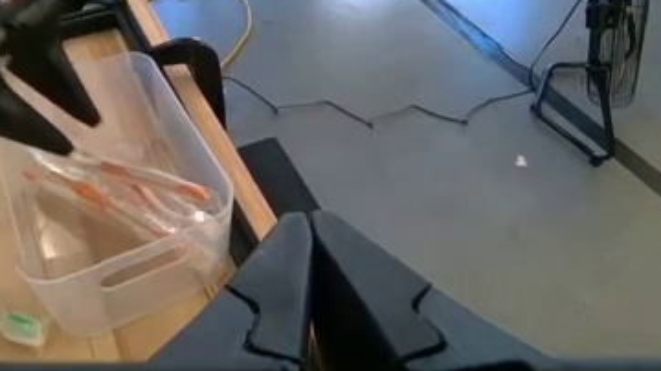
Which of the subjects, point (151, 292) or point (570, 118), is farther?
point (570, 118)

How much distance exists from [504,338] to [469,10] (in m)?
2.437

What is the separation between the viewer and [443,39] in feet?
7.185

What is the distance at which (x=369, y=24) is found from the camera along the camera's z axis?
2.236 metres

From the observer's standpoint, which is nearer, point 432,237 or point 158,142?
point 158,142

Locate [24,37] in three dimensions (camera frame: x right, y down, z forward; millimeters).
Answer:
(-192, -92, 347)

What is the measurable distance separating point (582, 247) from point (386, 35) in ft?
3.348

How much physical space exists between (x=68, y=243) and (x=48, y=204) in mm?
41

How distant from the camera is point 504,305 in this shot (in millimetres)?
1450

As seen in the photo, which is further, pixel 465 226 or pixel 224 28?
pixel 224 28

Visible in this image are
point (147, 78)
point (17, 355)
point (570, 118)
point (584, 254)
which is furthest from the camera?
point (570, 118)

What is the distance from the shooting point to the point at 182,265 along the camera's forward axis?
38.6cm

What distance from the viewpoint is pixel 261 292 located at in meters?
0.073

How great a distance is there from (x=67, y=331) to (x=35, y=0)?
217 millimetres

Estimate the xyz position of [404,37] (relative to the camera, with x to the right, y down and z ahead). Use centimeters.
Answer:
(26.7, -54.4, 218.8)

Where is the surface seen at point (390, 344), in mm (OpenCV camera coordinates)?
(6, 16, 64)

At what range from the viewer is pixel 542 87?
6.488 feet

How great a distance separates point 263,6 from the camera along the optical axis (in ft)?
7.521

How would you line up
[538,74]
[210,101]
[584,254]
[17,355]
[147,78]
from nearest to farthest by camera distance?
[17,355] → [147,78] → [210,101] → [584,254] → [538,74]

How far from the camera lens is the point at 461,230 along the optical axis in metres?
1.593

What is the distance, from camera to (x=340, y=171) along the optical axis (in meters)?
1.710

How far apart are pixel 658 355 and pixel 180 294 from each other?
4.268 feet

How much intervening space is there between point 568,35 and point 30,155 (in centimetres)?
217.7
